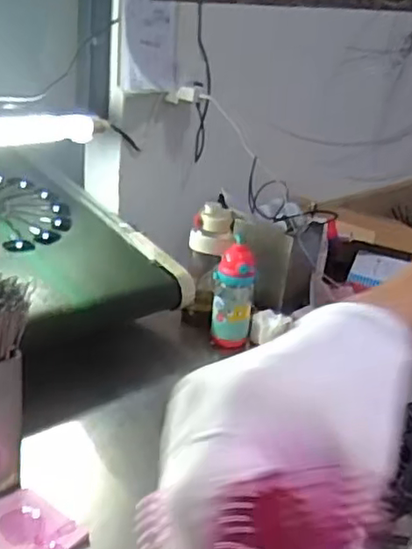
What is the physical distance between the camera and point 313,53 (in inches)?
55.31

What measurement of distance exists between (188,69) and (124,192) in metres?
0.306

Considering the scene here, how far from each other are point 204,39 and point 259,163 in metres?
0.293

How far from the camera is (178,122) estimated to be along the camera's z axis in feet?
4.605

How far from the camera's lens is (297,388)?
0.225 metres

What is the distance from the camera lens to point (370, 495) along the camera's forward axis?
21.8cm

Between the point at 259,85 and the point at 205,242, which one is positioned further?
the point at 259,85

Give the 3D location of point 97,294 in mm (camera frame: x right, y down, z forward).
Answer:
(-195, 36, 1112)

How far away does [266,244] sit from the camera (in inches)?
51.78

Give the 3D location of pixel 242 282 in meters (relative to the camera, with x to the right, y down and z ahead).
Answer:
(0.071, 0.016, 1.168)

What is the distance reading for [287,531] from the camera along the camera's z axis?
20.6cm

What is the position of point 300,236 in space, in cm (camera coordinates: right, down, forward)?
(21.6, -8.7, 138.5)

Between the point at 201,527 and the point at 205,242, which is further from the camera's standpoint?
the point at 205,242

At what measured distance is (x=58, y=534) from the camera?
73.8 cm

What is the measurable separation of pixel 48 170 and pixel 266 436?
48.32 inches

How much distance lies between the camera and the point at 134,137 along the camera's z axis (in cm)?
136.2

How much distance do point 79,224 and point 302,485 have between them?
44.43 inches

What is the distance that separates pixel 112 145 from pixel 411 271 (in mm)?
1074

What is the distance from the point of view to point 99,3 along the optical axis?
111.6 cm

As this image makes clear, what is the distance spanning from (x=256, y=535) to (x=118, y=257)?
1.061 meters

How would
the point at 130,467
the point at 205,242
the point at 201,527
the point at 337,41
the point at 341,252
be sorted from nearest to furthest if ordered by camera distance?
the point at 201,527
the point at 130,467
the point at 205,242
the point at 337,41
the point at 341,252

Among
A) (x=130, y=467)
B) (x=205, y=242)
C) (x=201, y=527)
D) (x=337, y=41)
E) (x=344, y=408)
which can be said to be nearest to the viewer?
(x=201, y=527)

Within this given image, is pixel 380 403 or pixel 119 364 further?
pixel 119 364
